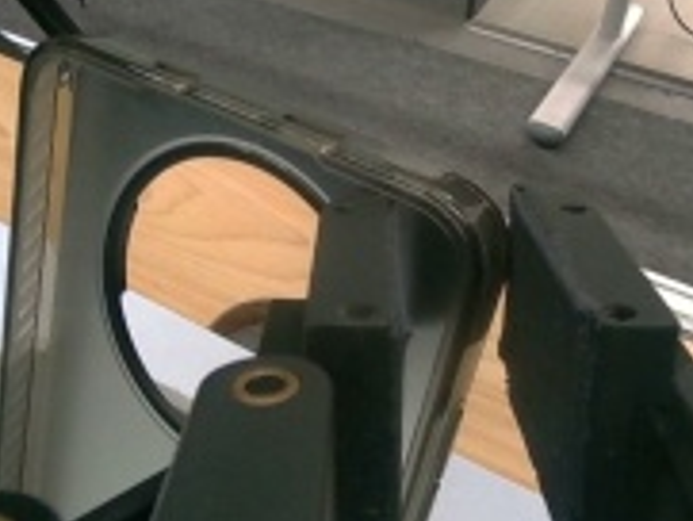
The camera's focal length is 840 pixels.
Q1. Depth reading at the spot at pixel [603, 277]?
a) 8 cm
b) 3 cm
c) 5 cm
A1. a

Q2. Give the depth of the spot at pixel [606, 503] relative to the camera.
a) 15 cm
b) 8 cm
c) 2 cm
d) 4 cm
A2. b

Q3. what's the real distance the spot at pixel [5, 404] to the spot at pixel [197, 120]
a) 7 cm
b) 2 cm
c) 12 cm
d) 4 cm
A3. a

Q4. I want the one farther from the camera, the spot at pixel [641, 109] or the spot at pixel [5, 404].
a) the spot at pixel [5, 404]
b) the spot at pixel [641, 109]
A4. b

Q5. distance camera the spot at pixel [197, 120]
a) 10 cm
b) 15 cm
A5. a

